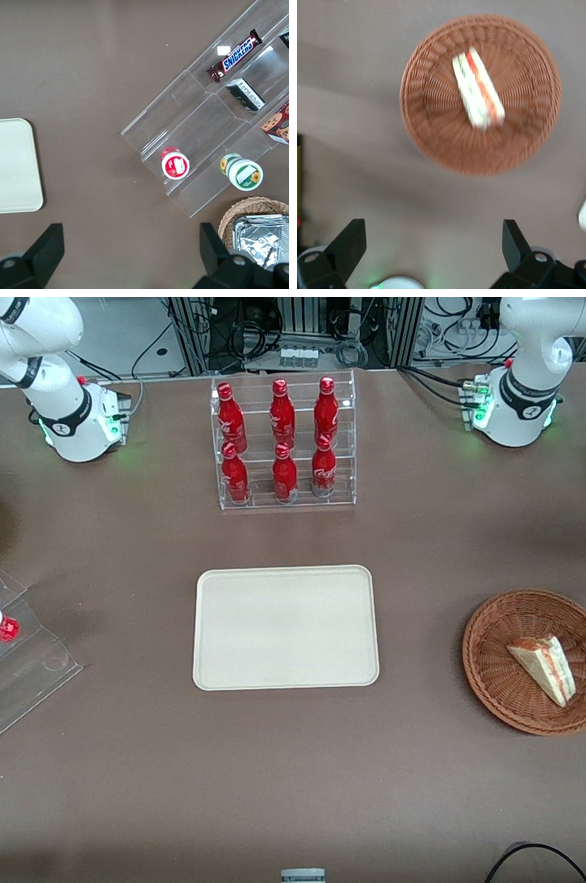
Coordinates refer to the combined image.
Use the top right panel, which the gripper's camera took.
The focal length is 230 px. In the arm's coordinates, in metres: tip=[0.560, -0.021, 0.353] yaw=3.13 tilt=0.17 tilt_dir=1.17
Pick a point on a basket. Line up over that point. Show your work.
Basket: pixel (433, 133)
Spot straight below the gripper: (457, 120)
Offset right in the picture ≈ -0.049 m
Offset up in the picture ≈ -0.026 m
Picture right, in the arm's axes = (cos(yaw), sin(yaw)) = (cos(3.13), sin(3.13)) = (-1.000, 0.012)
Picture up, in the arm's axes = (-sin(yaw), cos(yaw)) = (-0.012, -1.000)
Move = offset right · picture right + offset up · picture up = -0.049 · (-1.000, 0.012) + (-0.026) · (-0.012, -1.000) = (0.049, 0.025) m
Target = tip + move = (0.560, -0.021) + (0.049, 0.025) = (0.609, 0.004) m
Distance to move = √(0.049² + 0.025²) = 0.055 m
Lined up already (within 0.02 m)? 0.055 ≥ 0.02, so no
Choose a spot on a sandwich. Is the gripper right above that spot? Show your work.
Sandwich: pixel (478, 88)
Spot straight below the gripper: (457, 120)
Offset right in the picture ≈ 0.039 m
Offset up in the picture ≈ 0.070 m
Picture right, in the arm's axes = (cos(yaw), sin(yaw)) = (cos(3.13), sin(3.13)) = (-1.000, 0.012)
Picture up, in the arm's axes = (-sin(yaw), cos(yaw)) = (-0.012, -1.000)
Move = offset right · picture right + offset up · picture up = 0.039 · (-1.000, 0.012) + 0.070 · (-0.012, -1.000) = (-0.040, -0.070) m
Target = tip + move = (0.560, -0.021) + (-0.040, -0.070) = (0.520, -0.091) m
Distance to move = √((-0.040)² + (-0.070)²) = 0.081 m
Lined up (within 0.02 m)? 0.081 ≥ 0.02, so no
